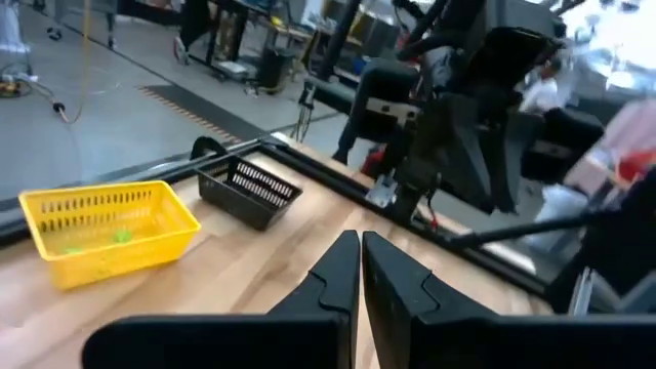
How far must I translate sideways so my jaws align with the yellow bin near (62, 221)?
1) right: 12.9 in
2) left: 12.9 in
2
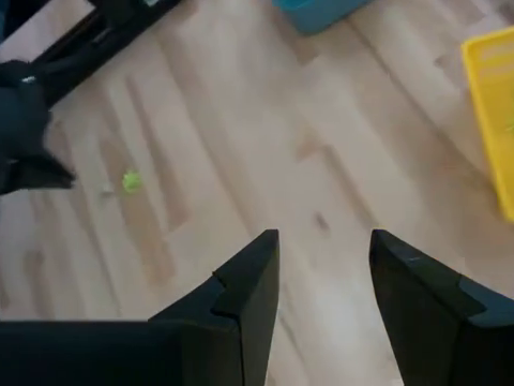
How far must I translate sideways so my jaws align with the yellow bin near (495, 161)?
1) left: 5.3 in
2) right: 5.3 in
2
